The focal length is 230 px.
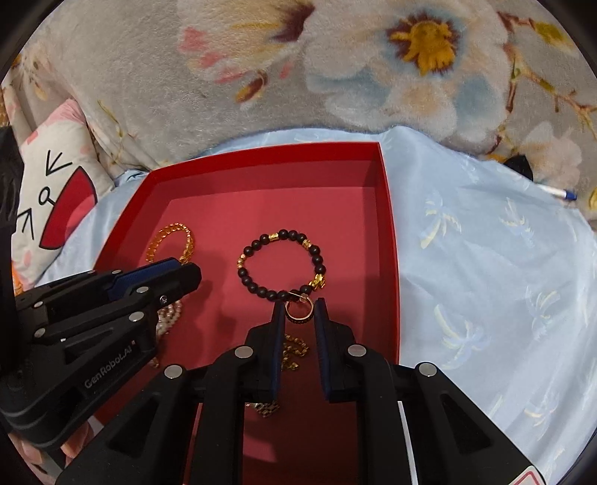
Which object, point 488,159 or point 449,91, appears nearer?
point 449,91

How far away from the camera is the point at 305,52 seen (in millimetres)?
168

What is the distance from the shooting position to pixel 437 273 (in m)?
0.145

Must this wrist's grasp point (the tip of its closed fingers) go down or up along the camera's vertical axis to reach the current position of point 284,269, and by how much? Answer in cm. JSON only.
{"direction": "up", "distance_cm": 2.2}

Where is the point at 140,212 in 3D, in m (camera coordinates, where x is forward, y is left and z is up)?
(0.207, 0.175, 0.043)

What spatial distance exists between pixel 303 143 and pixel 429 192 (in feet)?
0.377

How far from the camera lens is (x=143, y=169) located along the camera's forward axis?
38.5 centimetres

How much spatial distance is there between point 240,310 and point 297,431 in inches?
3.68

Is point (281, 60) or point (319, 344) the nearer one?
point (319, 344)

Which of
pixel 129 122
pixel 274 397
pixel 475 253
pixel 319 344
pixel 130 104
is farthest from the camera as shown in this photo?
pixel 129 122

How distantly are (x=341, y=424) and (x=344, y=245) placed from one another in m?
0.125

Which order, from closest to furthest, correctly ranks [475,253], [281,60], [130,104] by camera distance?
[475,253]
[281,60]
[130,104]

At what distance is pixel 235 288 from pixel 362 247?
101mm

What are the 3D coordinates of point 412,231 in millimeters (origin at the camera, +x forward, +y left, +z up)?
(162, -86, 15)

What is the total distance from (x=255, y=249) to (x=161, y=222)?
5.43 inches

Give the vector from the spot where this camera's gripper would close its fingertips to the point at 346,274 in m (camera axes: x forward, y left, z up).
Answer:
(0.029, -0.031, 0.020)

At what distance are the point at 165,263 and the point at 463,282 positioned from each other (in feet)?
0.692

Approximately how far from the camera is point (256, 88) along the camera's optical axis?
0.220m

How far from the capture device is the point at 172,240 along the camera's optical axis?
21.1 centimetres

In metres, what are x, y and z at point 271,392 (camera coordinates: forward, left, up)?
(0.064, 0.009, -0.046)

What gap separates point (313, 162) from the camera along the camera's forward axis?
186 millimetres

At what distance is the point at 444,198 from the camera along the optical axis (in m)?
0.170

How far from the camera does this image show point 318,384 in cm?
12.4

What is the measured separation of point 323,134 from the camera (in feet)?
0.822

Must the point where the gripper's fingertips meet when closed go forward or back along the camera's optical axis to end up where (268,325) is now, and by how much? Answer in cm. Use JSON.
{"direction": "back", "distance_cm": 3.2}

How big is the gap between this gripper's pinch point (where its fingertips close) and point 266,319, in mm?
35
